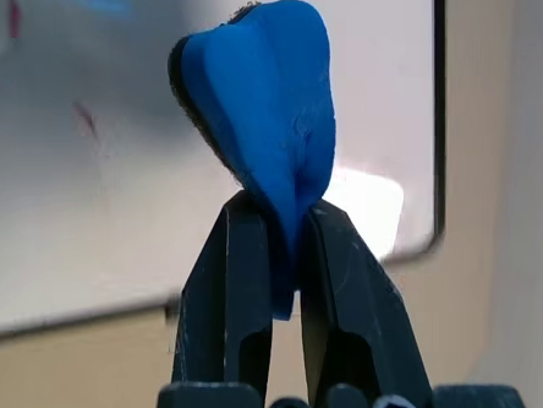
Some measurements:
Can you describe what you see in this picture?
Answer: Your dark gripper fingers are pinching a blue eraser with a dark fuzzy edge in front of a framed whiteboard on a beige wall.
Give me the range from the camera to the small bright blue eraser block at (x=264, y=121). Roughly is fine.
Answer: 10 cm
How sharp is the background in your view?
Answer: Somewhat blurry
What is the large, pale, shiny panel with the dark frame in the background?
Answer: It looks like a whiteboard.
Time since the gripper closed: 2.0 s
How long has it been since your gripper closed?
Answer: It has been 2.0 s since my gripper closed.
Point (x=321, y=45) and point (x=243, y=328): which one is nearer to the camera?
Answer: point (x=243, y=328)
